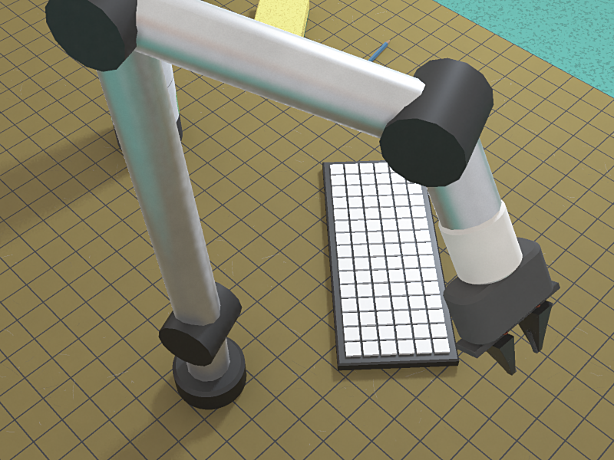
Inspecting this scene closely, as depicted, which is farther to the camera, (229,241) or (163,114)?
(229,241)

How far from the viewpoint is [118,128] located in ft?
1.949

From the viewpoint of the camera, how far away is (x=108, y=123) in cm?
114.2

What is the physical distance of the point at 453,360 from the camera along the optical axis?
0.890 m

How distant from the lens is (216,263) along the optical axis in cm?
98.9

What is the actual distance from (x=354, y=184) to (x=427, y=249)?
0.436 feet

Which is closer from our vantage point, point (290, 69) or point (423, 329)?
point (290, 69)

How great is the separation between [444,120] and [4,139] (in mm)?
790

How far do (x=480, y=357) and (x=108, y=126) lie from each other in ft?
1.927

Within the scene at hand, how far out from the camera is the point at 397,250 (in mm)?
979

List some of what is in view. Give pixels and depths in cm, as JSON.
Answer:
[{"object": "keyboard", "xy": [384, 271], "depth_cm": 96.0}]

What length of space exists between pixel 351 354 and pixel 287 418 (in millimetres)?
97

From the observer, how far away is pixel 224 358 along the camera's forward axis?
0.837m

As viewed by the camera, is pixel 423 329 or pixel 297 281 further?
pixel 297 281

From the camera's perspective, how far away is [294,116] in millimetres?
1150

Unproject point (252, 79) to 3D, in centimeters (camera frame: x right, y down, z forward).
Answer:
(-3.5, -9.5, 52.5)

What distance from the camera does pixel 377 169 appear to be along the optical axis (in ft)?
3.487

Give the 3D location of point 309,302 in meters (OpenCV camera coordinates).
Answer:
(0.003, 0.083, 0.953)
